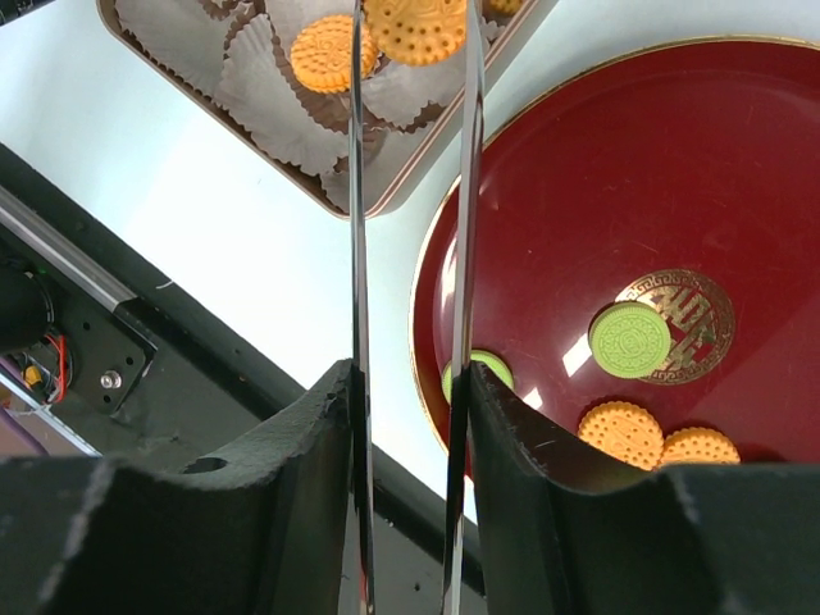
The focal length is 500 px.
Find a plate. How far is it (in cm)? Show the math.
Location: (656, 182)
Edges: (646, 50), (646, 408)
Span in pixels = 408 − 50 = 358 px
Actual span ≈ 19.8 cm
Distance from the camera = focal length × actual span / span in pixels = 500 × 19.8 / 358 = 27.7 cm
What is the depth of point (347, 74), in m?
0.261
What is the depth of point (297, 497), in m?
0.073
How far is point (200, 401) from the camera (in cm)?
36.5
